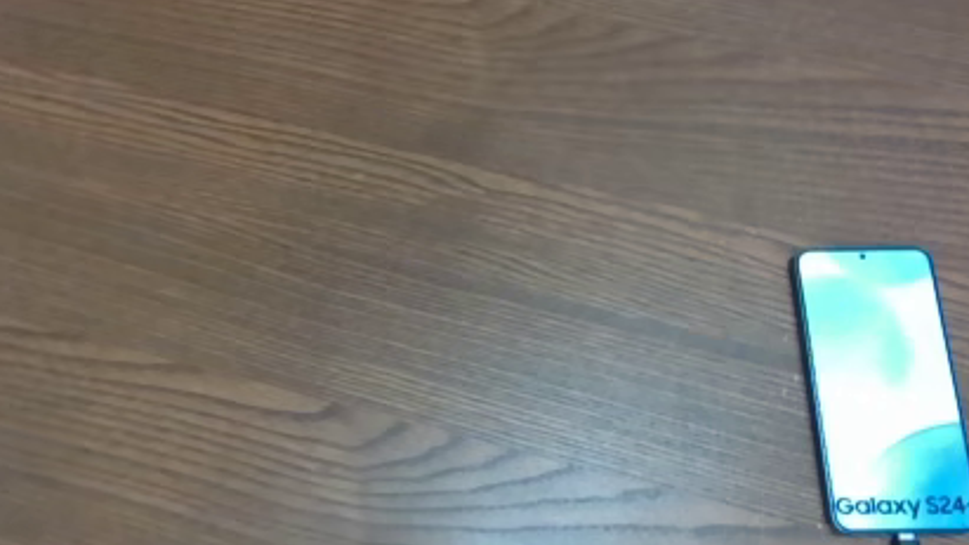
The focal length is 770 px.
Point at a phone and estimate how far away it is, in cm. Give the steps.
Location: (892, 437)
Edges: (866, 249), (907, 532)
Apparent size = √((907 − 866)² + (532 − 249)²) = 286 px
True size ≈ 15.5 cm
Distance from the camera = focal length × true size / apparent size = 770 × 15.5 / 286 = 41.7 cm
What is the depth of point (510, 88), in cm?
47.2
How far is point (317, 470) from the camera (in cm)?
41.6
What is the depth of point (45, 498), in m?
0.418
